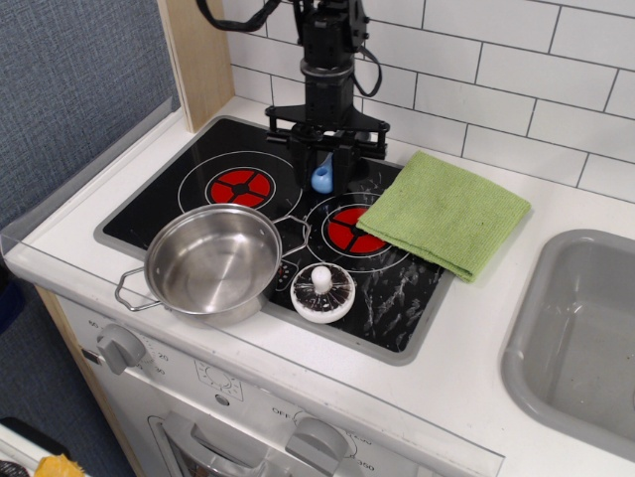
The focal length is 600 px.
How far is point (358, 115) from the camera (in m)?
0.49
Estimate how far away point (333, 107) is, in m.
0.47
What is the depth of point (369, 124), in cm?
47.8
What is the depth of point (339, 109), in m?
0.47
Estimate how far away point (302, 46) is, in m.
0.46
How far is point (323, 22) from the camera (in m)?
0.43
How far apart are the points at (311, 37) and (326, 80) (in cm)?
3.3
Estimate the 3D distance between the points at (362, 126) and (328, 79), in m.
0.05
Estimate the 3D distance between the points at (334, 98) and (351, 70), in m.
0.03
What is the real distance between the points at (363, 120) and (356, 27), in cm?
7.5
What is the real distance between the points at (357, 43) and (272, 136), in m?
0.11
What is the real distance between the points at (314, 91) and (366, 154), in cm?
6.7
